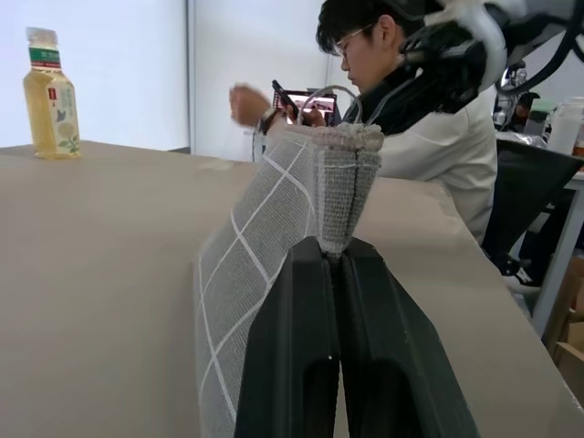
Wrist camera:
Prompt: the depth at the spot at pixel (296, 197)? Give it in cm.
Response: 14.8 cm

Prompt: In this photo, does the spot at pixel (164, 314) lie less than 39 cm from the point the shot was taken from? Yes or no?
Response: yes

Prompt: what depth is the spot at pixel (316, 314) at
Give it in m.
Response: 0.064 m

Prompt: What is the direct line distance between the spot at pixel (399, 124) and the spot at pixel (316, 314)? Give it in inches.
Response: 9.3 in

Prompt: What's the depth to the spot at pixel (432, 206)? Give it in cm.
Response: 48.7 cm

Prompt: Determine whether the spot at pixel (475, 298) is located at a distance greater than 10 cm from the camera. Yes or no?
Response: yes

